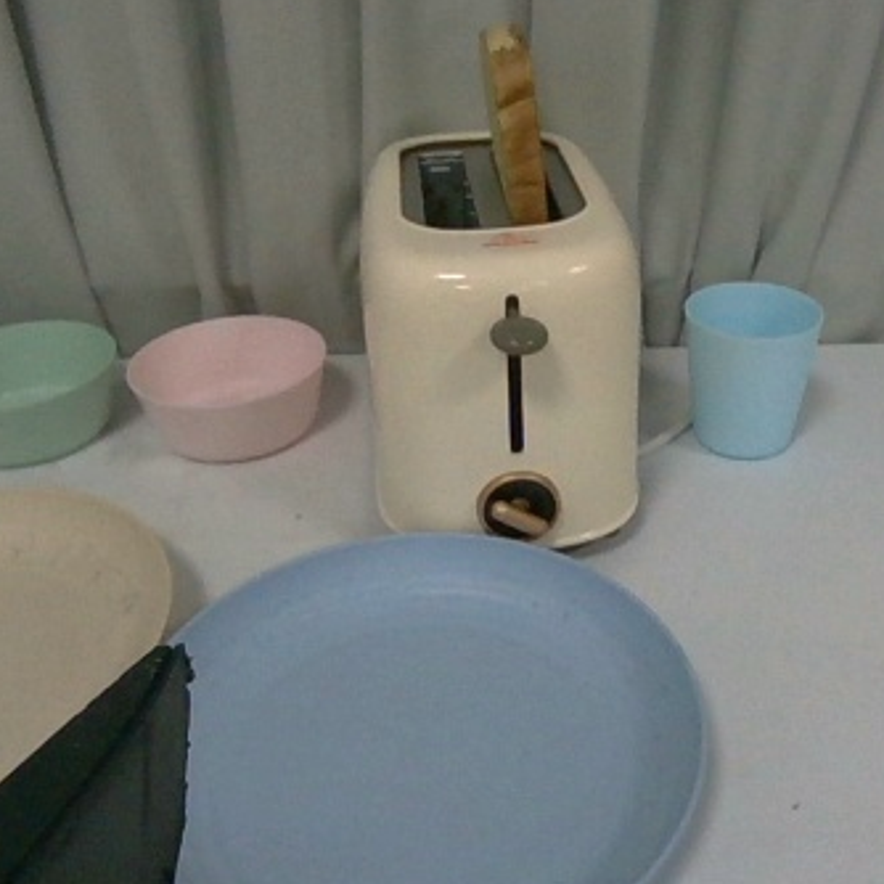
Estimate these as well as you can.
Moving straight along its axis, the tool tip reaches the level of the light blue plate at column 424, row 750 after 220 mm.
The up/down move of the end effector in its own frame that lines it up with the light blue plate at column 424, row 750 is 256 mm down.
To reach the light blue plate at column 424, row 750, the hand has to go left.
